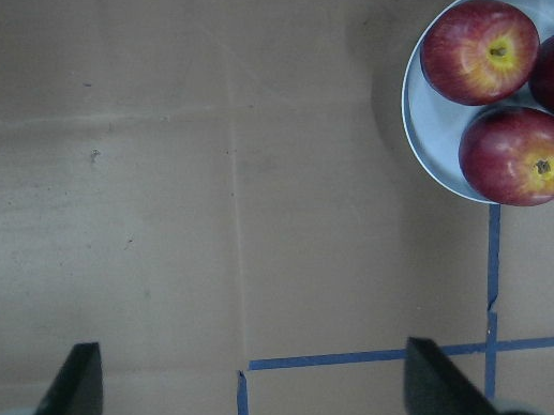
- fingers to the apple at pixel (479, 50) forward along the gripper's pointing direction: 21.1 cm
- the apple at pixel (479, 50) in-plane end effector correction: right by 17.8 cm, up by 12.3 cm
